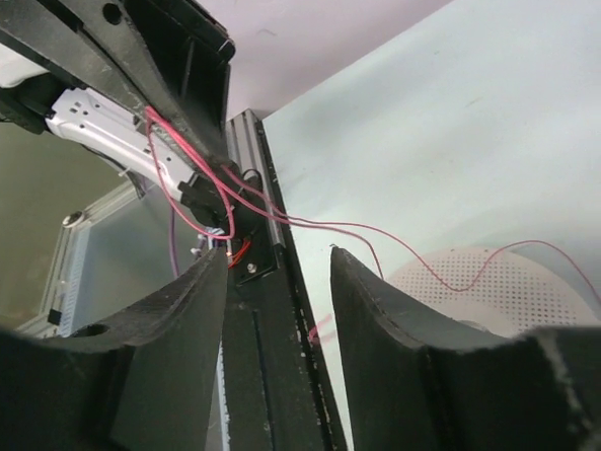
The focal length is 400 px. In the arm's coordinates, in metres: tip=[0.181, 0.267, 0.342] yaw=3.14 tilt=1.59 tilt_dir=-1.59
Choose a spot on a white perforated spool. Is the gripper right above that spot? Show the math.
White perforated spool: pixel (518, 296)
Spot straight below the gripper: (449, 426)
Error right in the image: about 0.092 m
Error up in the image: about 0.078 m
Image right, in the arm's axes = (cos(yaw), sin(yaw)) = (cos(3.14), sin(3.14)) = (-1.000, 0.002)
Image up, in the arm's axes = (-sin(yaw), cos(yaw)) = (-0.002, -1.000)
Move = error right * image right + error up * image up = 0.092 * (-1.000, 0.002) + 0.078 * (-0.002, -1.000) = (-0.092, -0.078) m
New position = tip + move = (0.181, 0.267) + (-0.092, -0.078) = (0.089, 0.189) m
Length of the move = sqrt((-0.092)^2 + (-0.078)^2) = 0.121 m
Lined up (within 0.02 m)? 0.121 >= 0.02, so no
